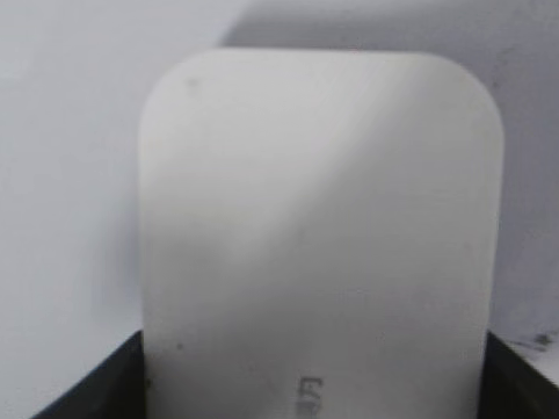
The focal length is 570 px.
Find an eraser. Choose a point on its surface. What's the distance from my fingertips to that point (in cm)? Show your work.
Where the fingertips would meet: pixel (307, 365), depth ≈ 12.1 cm
Eraser: pixel (317, 290), depth ≈ 9.5 cm
Ahead = object depth - fingertip depth = 9.5 - 12.1 = -2.6 cm
Right of the fingertips ≈ 0.2 cm
Down from the fingertips ≈ -1.8 cm
Distance = √(ahead² + right² + down²) = √((-2.6)² + 0.2² + (-1.8)²) = 3.2 cm
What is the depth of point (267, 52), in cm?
8.7
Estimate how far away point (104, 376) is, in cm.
9.5
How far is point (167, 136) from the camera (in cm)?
9.0
